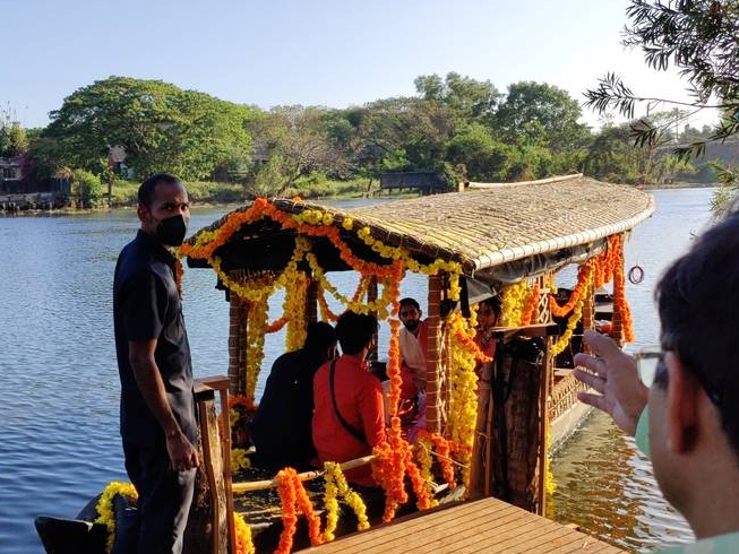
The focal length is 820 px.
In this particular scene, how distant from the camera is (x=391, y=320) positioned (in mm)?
6565

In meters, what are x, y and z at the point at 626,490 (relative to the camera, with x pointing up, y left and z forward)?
(-2.20, -2.66, 8.52)

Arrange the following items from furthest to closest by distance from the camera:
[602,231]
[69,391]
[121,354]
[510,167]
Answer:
1. [510,167]
2. [69,391]
3. [602,231]
4. [121,354]

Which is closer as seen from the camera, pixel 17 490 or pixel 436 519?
pixel 436 519

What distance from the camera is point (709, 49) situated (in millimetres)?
4112

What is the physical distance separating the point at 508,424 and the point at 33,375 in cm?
1087

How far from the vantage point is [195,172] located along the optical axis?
52782mm

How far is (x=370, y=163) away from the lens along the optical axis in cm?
6003

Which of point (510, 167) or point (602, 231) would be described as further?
point (510, 167)

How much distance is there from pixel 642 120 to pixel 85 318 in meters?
16.1

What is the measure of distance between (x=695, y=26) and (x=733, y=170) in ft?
2.45

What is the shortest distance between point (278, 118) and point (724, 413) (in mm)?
64070

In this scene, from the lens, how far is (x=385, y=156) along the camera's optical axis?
59.0 meters

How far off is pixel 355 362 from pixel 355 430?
494mm

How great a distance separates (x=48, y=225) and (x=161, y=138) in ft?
41.4

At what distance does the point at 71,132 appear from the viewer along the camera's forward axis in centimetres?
5147

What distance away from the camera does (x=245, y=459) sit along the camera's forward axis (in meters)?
6.33

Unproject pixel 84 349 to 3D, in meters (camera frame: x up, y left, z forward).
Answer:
(-1.34, 5.27, 15.14)

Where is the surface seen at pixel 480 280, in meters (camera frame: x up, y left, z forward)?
(-0.03, -0.82, 6.03)

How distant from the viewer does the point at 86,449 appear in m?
10.0

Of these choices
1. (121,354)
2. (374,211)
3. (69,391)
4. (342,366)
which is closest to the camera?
(121,354)

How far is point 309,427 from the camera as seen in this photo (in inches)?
216

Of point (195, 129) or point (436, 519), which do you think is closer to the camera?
point (436, 519)
